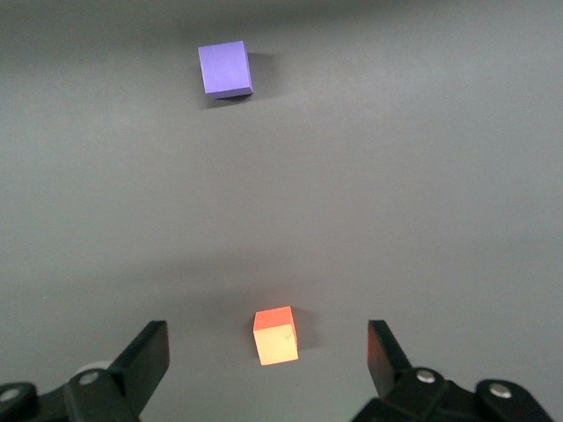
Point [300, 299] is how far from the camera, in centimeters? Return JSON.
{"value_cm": 57.8}
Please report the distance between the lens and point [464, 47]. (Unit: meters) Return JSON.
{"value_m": 0.505}
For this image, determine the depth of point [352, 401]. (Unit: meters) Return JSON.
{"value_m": 0.617}
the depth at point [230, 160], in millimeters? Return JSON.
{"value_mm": 532}
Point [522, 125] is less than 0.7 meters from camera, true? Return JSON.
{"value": true}
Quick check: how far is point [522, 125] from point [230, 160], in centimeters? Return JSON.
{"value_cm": 45.9}
